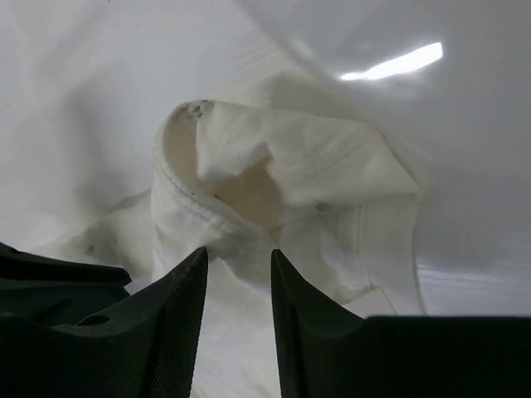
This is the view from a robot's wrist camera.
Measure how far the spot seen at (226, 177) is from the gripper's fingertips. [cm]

3.5

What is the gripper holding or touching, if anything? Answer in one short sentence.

The black fingers are open over pale, crumpled cloth, and it isn't clear whether they are touching it.

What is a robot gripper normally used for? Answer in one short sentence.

It is used to grasp and move objects.

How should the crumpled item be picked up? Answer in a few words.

Pinch a raised fold gently.

